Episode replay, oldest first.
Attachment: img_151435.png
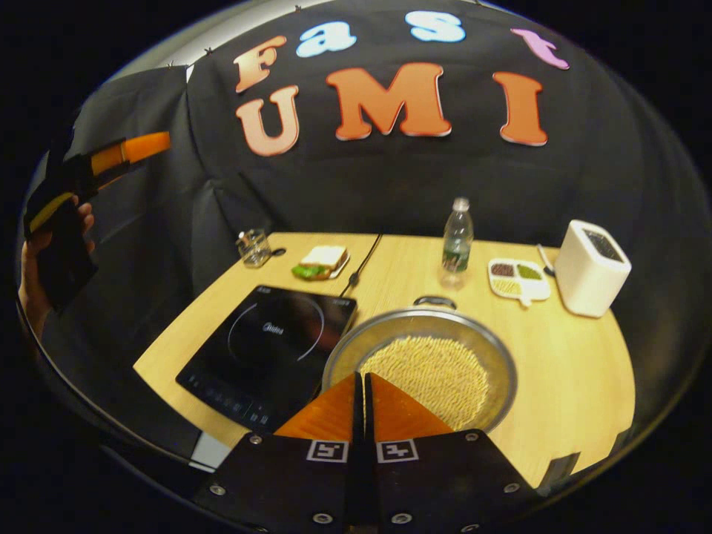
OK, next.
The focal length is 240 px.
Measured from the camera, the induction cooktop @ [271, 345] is 14 inches away.
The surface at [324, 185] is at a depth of 31 inches.
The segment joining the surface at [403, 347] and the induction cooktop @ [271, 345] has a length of 8 inches.
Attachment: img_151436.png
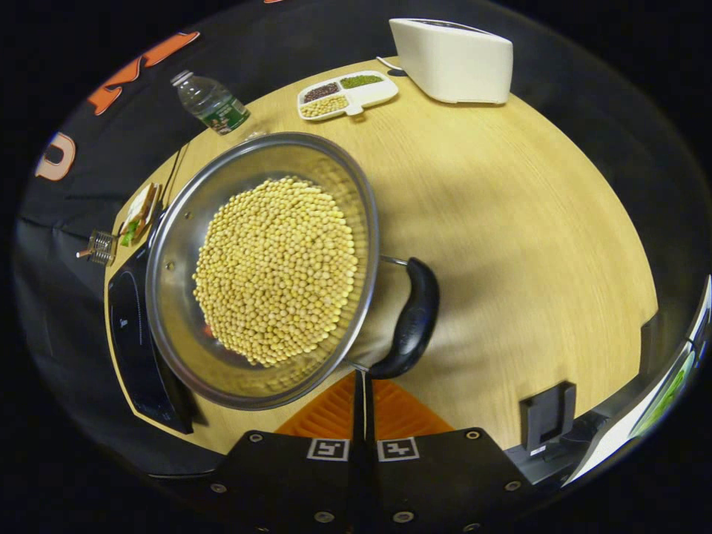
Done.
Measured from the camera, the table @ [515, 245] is 6 inches away.
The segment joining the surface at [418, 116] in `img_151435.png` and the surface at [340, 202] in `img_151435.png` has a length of 17 inches.
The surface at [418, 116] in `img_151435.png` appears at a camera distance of 22 inches.
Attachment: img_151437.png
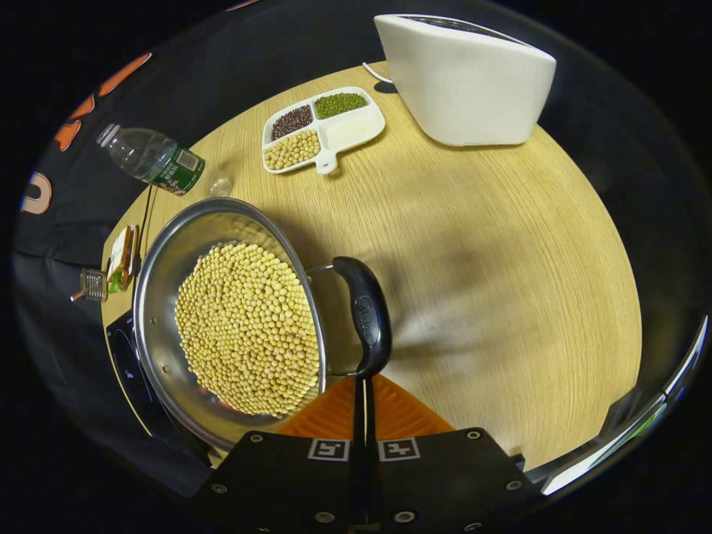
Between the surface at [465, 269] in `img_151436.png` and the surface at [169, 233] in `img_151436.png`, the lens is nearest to the surface at [465, 269] in `img_151436.png`.
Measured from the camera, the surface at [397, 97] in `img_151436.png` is 10 inches away.
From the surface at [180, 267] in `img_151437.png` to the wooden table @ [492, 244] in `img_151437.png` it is 13 inches.
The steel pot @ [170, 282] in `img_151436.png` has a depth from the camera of 8 inches.
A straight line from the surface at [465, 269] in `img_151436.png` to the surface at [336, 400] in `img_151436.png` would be 5 inches long.
